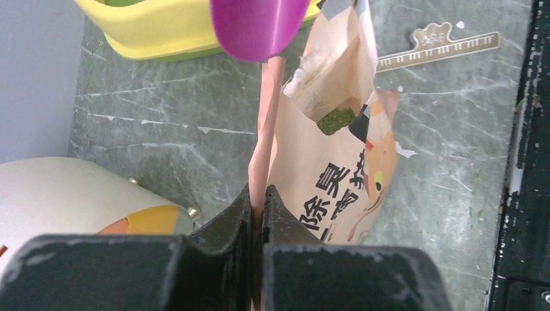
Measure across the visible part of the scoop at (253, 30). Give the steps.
Physical span ~ 4.8 cm
Endpoints: (215, 30), (297, 30)
Span in the image = 297 - 215 = 82 px
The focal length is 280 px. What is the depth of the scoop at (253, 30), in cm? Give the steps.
Distance from the camera = focal length * physical span / span in the image = 280 * 4.8 / 82 = 16.4 cm
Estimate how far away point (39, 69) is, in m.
0.471
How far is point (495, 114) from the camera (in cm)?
34.6
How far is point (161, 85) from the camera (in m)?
0.479
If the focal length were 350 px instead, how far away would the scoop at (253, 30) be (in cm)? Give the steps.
Distance from the camera = focal length * physical span / span in the image = 350 * 4.8 / 82 = 20.5 cm
